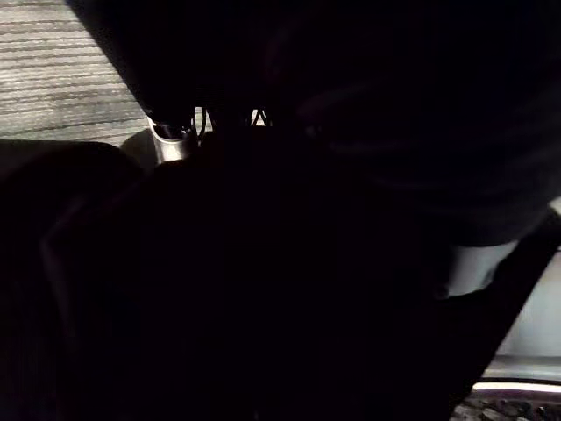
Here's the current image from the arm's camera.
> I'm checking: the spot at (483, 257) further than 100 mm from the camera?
Yes.
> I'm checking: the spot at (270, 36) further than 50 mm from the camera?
Yes.
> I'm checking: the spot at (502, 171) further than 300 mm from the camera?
No.
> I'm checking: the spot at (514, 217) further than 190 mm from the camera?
No.
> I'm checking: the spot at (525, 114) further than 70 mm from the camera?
Yes.
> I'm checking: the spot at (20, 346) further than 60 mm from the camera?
Yes.
